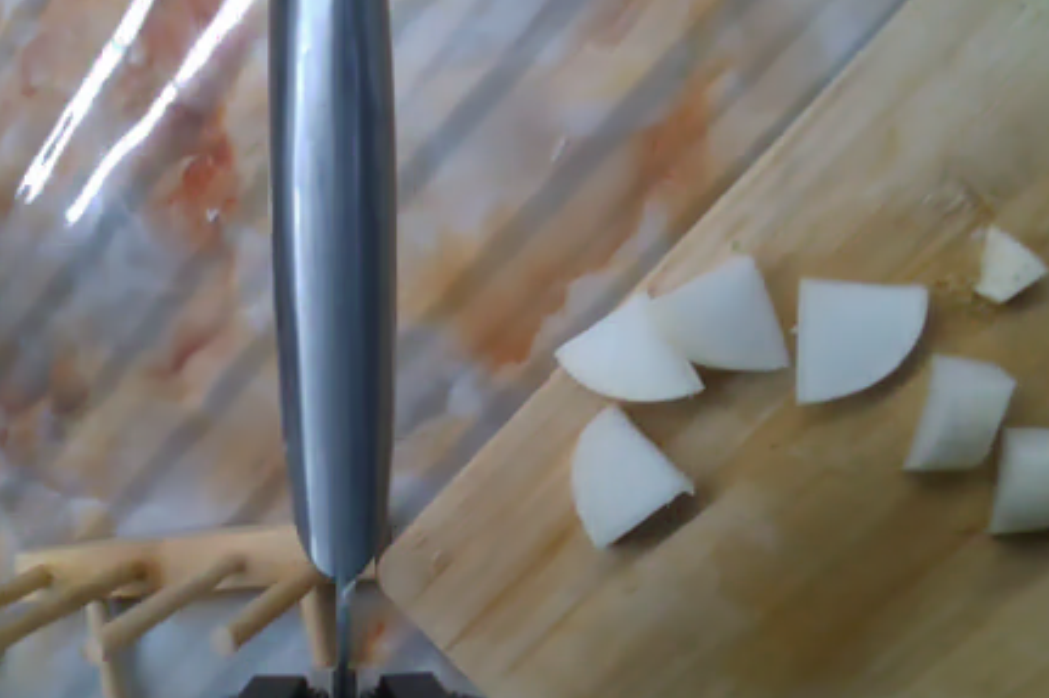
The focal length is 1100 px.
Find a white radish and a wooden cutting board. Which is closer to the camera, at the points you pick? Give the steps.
White radish: pixel (969, 385), depth ≈ 29.0 cm
Wooden cutting board: pixel (818, 628), depth ≈ 33.7 cm
Compare the depths: 29.0 < 33.7
Answer: white radish
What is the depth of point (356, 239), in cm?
14.4
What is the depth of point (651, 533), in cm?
35.1
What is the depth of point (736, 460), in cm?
33.8
